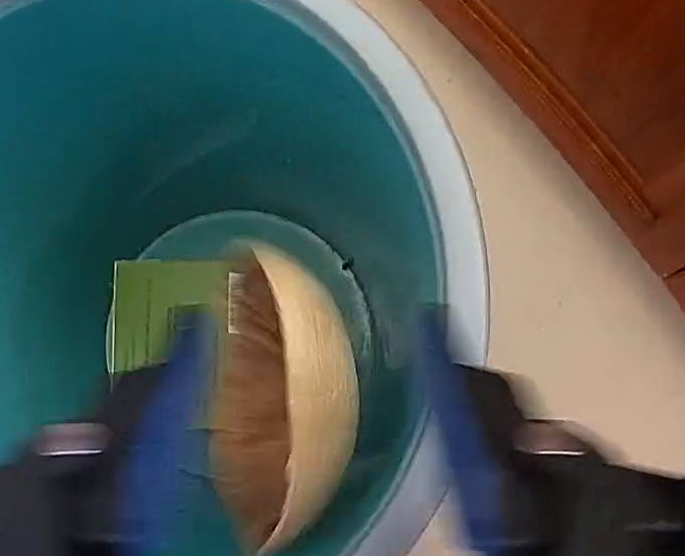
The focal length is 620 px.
The distance from the camera to pixel <95, 110> is 245mm.
Measured from the camera, pixel <655, 263> is 491mm away.
The distance between the lens and pixel <420, 511> is 138mm.
The direct distance between pixel <553, 306> and pixel <421, 528> works out to 470mm.
As the crow flies, pixel <655, 263> to pixel <95, 110> is 456mm.
Between pixel <462, 307> and pixel <557, 44>, the greater distance from the camera belongs to pixel <557, 44>.
The segment joining pixel <557, 44> and pixel <420, 511> has a length of 383mm.
Pixel <553, 306> appears at a camera distance of 570mm.
